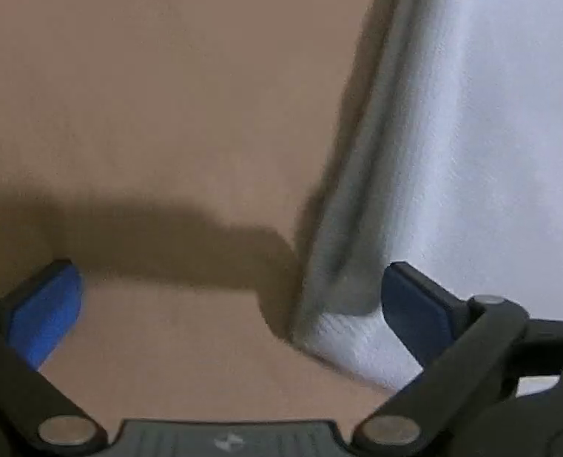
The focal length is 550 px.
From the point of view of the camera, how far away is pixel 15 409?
7.0cm

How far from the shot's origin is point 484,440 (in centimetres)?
6.5

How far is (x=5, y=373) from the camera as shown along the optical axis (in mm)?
77

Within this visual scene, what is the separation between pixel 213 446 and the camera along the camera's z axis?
6.7cm

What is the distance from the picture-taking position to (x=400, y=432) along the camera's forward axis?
0.07 m
